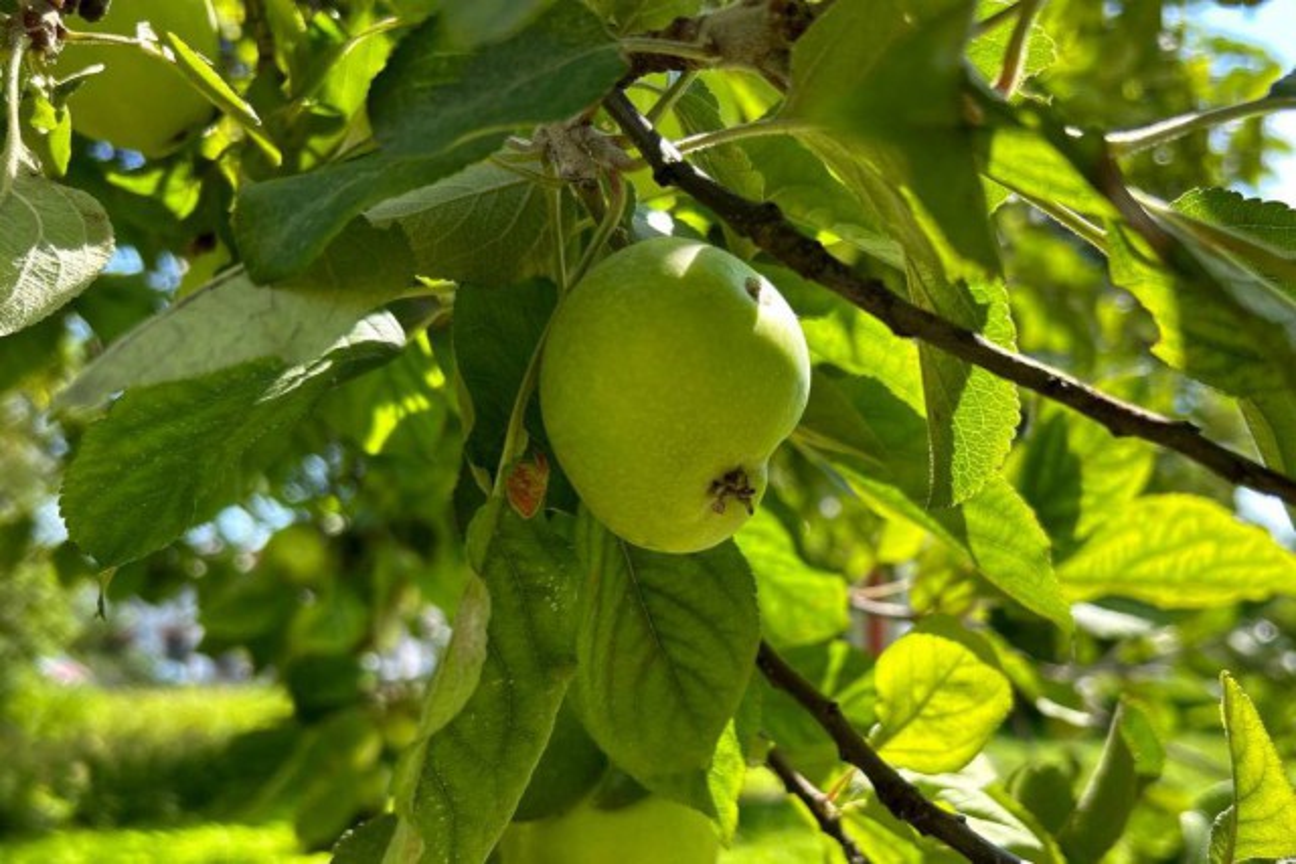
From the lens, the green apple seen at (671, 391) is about 389 mm away.
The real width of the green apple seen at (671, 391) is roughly 58 mm.
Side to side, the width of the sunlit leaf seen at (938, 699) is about 36 mm.
